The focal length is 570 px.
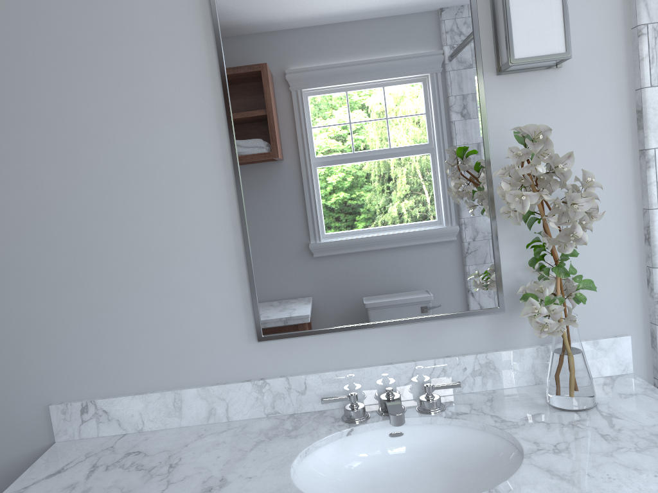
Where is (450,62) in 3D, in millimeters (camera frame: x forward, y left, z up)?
(1511, -323, 488)

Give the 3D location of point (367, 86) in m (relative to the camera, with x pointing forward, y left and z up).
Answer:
(1.52, -0.10, 0.43)

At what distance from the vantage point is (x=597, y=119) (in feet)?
5.10

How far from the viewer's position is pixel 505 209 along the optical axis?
137 centimetres

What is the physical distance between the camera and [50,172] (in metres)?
1.57

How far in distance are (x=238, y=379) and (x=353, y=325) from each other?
0.37m

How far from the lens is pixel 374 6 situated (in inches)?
58.9

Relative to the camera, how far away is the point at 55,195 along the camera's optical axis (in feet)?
5.16

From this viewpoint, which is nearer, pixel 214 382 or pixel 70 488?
pixel 70 488

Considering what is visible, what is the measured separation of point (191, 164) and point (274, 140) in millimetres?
238

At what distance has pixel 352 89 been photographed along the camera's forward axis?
152 centimetres

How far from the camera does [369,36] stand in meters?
1.50

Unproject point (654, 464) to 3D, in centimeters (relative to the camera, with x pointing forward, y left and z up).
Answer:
(114, -65, -44)

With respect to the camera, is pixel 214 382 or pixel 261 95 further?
pixel 214 382

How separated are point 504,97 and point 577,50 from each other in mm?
232

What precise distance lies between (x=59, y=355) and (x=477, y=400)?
3.87ft

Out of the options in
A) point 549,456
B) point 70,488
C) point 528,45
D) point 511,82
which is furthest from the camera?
point 511,82

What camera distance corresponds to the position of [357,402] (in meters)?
1.54

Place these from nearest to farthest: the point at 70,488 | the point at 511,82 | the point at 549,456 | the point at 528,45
the point at 549,456, the point at 70,488, the point at 528,45, the point at 511,82

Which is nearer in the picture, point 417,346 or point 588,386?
point 588,386

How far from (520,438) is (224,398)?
798 mm

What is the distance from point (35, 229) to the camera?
5.19 ft

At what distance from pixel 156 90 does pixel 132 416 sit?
0.91 metres
